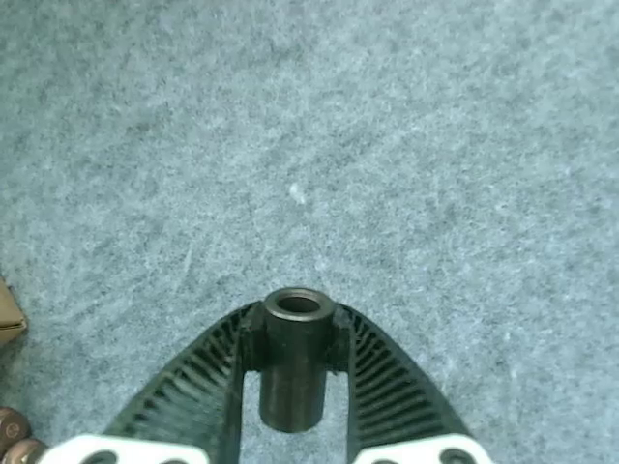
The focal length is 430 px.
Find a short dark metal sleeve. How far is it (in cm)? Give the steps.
Position in the image: (293, 366)
Opposite edges: (295, 431), (299, 288)
Size in the image = sqrt((299 - 295)**2 + (431 - 288)**2) = 143 px
Physical size ~ 3.8 cm
Distance from the camera = focal length * physical size / size in the image = 430 * 3.8 / 143 = 11.4 cm
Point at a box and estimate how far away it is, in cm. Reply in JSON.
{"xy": [12, 318], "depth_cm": 19.0}
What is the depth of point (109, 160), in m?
0.196
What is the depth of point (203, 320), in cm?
17.9
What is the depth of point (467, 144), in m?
0.165
